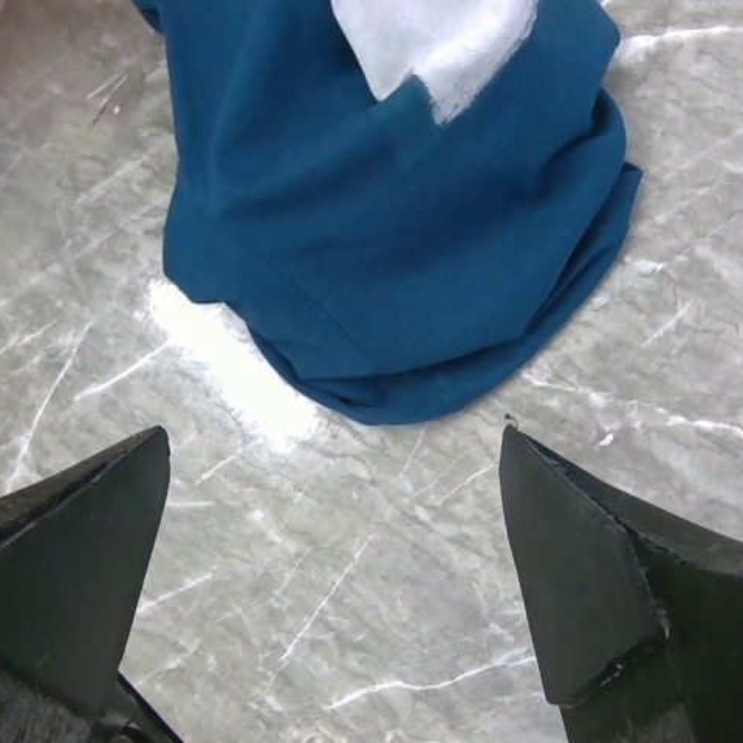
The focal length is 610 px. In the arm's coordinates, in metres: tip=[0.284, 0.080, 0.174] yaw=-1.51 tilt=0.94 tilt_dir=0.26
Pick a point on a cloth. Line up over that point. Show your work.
Cloth: pixel (404, 197)
Spot straight below the gripper: (426, 417)
Error right in the picture ≈ 0.001 m
Error up in the picture ≈ 0.091 m
Picture right, in the arm's axes = (cos(yaw), sin(yaw)) = (cos(-1.51), sin(-1.51)) = (0.061, -0.998)
Picture up, in the arm's axes = (-sin(yaw), cos(yaw)) = (0.998, 0.061)
Move = error right × picture right + error up × picture up = 0.001 × (0.061, -0.998) + 0.091 × (0.998, 0.061) = (0.091, 0.005) m
Goal = tip + move = (0.284, 0.080) + (0.091, 0.005) = (0.375, 0.085) m
Length of the move = √(0.091² + 0.005²) = 0.091 m
Lined up already (within 0.02 m)? 0.091 ≥ 0.02, so no
